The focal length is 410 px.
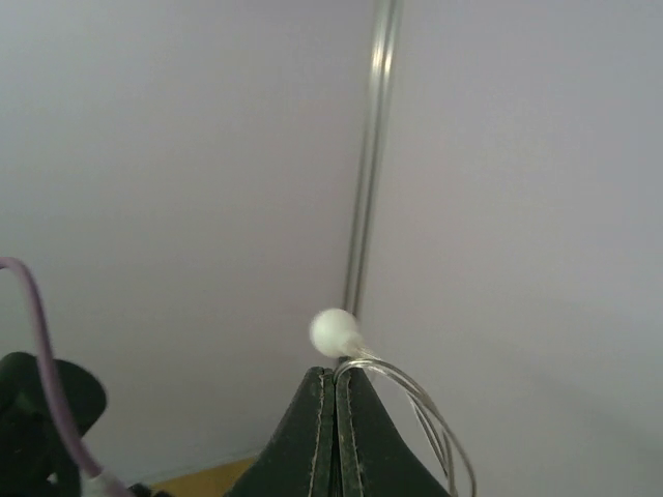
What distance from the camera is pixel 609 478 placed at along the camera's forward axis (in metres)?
0.374

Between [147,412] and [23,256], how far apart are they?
0.318 meters

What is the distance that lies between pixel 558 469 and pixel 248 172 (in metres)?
0.549

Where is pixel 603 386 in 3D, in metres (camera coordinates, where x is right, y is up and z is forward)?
(0.253, -0.128, 0.374)

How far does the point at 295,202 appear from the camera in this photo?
0.679 metres

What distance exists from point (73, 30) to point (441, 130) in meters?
0.478

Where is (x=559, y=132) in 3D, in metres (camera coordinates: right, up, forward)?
(0.228, 0.119, 0.403)

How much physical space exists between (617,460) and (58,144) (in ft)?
2.304

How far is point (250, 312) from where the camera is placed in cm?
70.4

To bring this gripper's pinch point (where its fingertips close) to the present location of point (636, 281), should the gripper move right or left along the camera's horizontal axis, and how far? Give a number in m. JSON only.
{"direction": "right", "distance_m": 0.261}

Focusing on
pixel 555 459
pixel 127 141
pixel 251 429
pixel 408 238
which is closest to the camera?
pixel 555 459

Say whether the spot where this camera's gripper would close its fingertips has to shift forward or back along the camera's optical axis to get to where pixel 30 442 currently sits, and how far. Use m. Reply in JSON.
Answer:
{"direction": "forward", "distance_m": 0.150}

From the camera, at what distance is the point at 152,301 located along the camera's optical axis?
0.624 meters

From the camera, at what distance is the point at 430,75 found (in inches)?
22.62

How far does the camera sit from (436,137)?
1.863 ft

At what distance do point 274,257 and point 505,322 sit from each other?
14.95 inches

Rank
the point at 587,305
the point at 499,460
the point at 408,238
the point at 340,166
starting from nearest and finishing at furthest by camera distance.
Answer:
the point at 587,305
the point at 499,460
the point at 408,238
the point at 340,166

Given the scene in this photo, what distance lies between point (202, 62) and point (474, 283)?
0.470 m

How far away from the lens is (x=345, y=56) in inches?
25.44

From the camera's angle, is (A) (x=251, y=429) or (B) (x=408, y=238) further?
(A) (x=251, y=429)

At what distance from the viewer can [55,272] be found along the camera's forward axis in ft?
1.809

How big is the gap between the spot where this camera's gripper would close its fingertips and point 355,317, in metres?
0.697

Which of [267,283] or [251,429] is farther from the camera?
[251,429]

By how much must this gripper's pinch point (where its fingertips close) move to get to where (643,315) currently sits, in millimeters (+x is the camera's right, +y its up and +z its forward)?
(264, -23, 246)

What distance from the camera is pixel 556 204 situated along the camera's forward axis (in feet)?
1.342

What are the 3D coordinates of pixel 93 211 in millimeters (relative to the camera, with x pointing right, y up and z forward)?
(-327, 52, 548)
